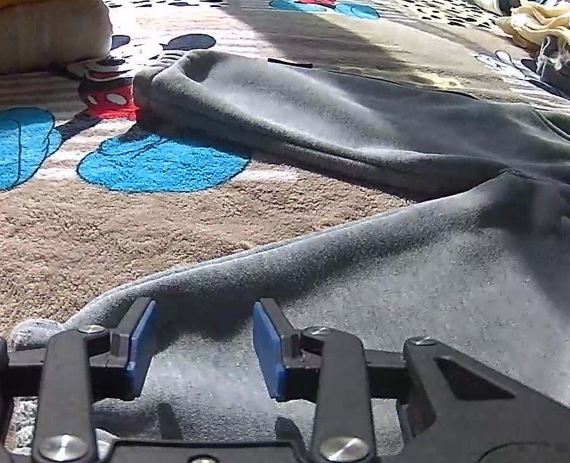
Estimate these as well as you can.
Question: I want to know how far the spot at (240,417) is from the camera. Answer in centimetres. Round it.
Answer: 16 centimetres.

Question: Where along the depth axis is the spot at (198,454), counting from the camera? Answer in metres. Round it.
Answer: 0.06 metres.

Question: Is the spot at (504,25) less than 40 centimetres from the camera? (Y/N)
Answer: N.

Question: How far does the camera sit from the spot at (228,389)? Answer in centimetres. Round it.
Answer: 17 centimetres.

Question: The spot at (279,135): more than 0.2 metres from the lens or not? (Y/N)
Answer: Y.

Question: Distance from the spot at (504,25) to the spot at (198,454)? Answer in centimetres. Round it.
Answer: 85 centimetres.

